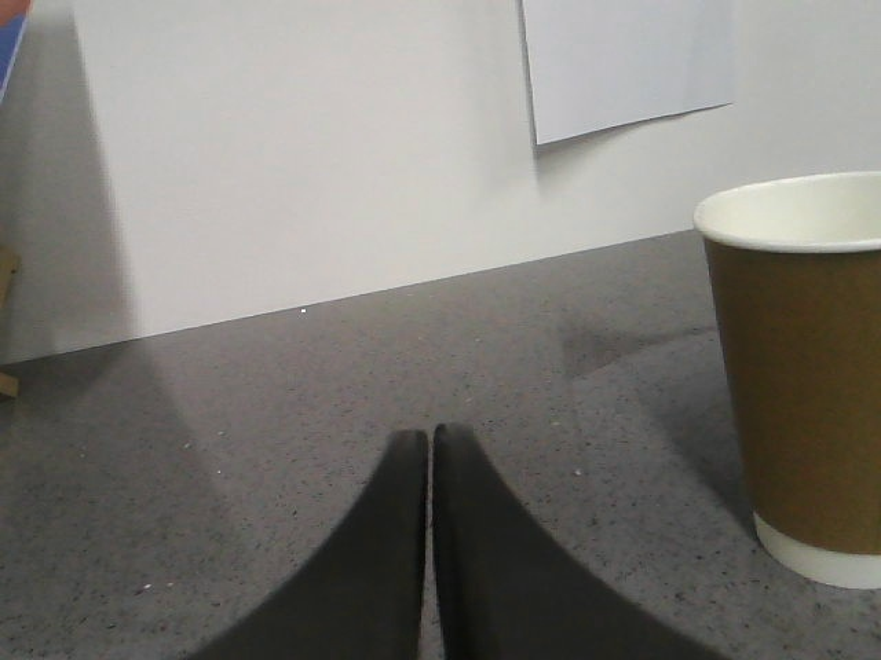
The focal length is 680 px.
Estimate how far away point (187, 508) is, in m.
0.349
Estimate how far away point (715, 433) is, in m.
0.332
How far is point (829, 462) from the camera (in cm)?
22.0
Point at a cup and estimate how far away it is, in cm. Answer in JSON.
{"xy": [793, 244], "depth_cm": 20.0}
